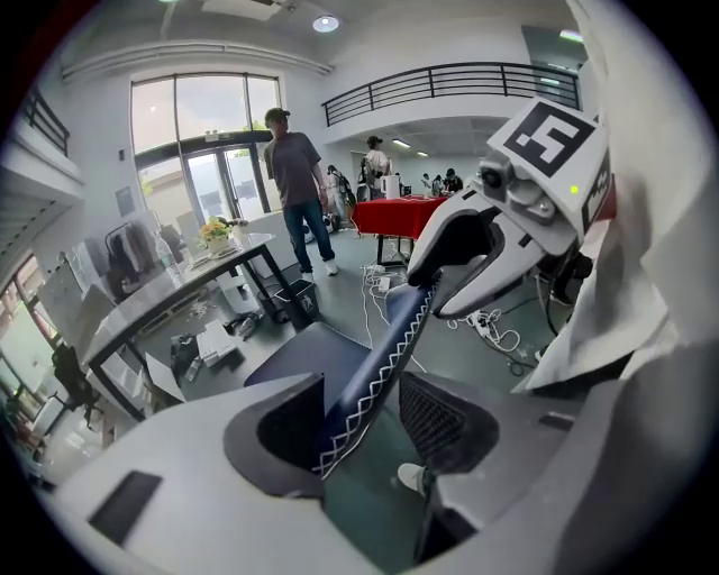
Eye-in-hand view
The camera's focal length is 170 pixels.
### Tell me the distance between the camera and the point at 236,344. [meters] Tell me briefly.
1.18 m or so.

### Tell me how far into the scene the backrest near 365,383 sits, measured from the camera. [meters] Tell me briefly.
0.09 m, roughly.

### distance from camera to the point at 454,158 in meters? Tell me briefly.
It's 5.46 m away.

